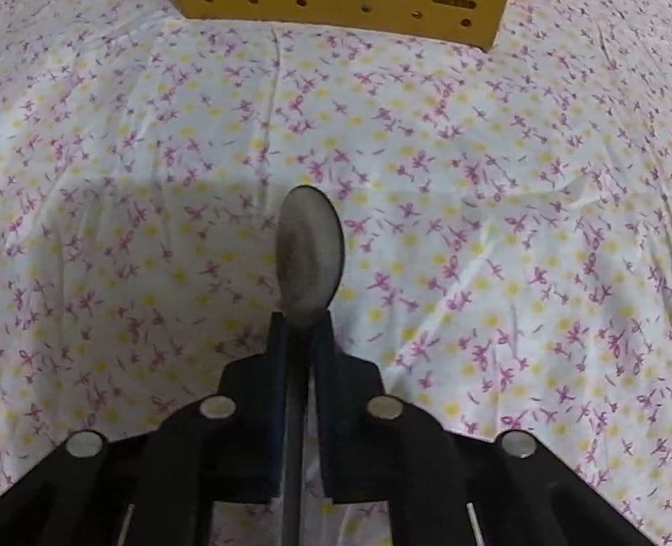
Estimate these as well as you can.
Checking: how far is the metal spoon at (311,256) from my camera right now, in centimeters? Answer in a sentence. The camera is separated from the metal spoon at (311,256) by 13.5 cm.
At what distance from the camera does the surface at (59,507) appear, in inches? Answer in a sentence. In camera coordinates, the surface at (59,507) has a depth of 2.1 in.
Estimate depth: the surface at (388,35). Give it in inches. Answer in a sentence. The z-distance from the camera to the surface at (388,35) is 6.8 in.
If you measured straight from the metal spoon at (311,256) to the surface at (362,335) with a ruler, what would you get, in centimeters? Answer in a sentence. Measured point to point, the metal spoon at (311,256) and the surface at (362,335) are 2.9 cm apart.
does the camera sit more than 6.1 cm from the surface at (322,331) yes
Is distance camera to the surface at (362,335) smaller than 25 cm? yes
